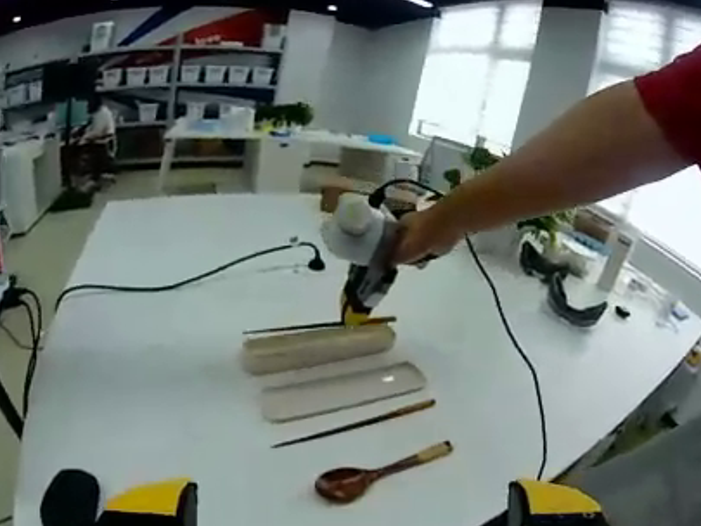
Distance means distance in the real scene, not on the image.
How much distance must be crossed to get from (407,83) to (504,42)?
1.818 m

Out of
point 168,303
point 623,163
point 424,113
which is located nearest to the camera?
point 623,163

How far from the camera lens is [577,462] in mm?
399

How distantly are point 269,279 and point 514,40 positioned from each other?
404.7cm

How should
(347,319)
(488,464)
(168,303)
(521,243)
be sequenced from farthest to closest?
(521,243) > (168,303) > (347,319) > (488,464)

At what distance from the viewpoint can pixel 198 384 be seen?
0.434 meters

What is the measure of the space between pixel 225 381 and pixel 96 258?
50.9 centimetres

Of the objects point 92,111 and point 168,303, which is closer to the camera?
point 168,303

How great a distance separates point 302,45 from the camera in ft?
17.261

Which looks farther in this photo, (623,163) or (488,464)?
(488,464)

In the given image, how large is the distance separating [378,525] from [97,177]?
5063mm

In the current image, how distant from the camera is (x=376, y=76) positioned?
5624 mm

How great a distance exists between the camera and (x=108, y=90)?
4.465 metres

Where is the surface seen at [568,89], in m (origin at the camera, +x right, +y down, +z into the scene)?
(1.918, -1.675, 2.637)

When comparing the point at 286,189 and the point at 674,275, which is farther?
the point at 286,189

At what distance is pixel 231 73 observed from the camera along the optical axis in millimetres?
5044

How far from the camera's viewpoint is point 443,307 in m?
0.738

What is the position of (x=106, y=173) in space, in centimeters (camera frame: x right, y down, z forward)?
(-334.1, -135.9, 414.8)

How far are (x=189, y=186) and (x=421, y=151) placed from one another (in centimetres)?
294.6

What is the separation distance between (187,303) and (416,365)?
0.403m

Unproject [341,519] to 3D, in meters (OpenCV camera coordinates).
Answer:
(-0.012, 0.251, 0.297)

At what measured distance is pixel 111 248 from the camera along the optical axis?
0.743 metres

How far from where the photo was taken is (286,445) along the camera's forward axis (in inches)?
14.75
